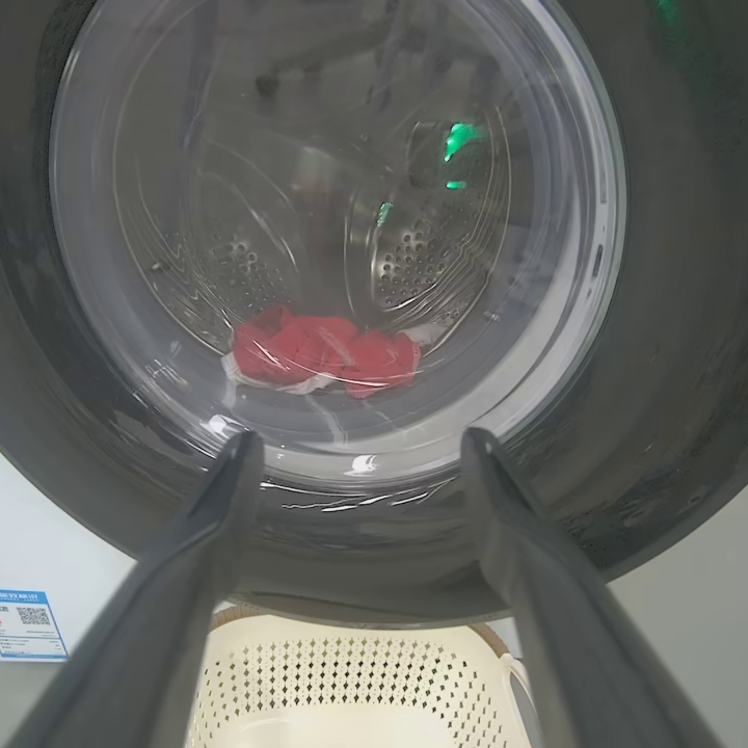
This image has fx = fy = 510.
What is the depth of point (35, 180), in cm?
28.9
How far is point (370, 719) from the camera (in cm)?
52.6
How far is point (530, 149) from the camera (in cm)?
31.8
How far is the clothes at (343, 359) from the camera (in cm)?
41.2
